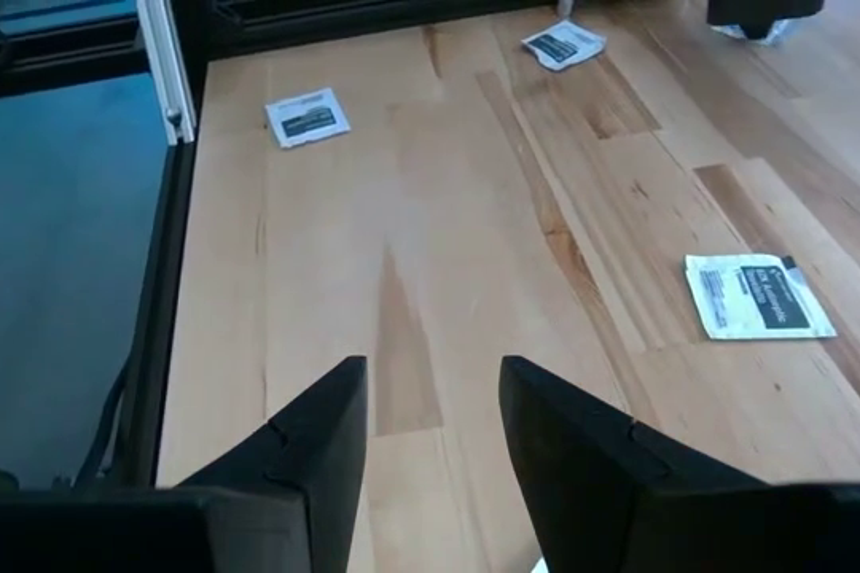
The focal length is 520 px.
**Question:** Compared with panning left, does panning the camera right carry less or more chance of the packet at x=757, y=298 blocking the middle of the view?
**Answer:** more

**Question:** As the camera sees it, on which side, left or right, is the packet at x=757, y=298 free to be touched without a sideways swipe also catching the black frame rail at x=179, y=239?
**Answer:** right

